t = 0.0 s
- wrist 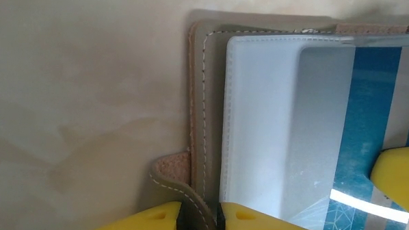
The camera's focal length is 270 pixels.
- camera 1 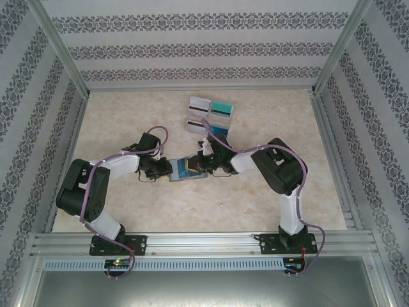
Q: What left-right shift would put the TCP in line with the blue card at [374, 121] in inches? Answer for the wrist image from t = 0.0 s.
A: 2.6in to the right
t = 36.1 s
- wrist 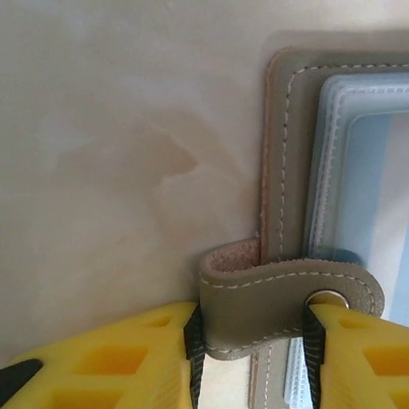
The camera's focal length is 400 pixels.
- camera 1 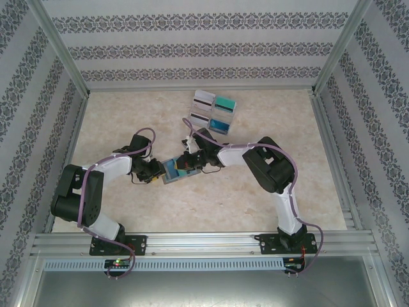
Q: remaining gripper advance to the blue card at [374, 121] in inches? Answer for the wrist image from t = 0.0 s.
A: 0.9in
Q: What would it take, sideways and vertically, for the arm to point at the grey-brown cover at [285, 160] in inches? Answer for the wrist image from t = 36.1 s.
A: 0.2in to the right / 1.5in up
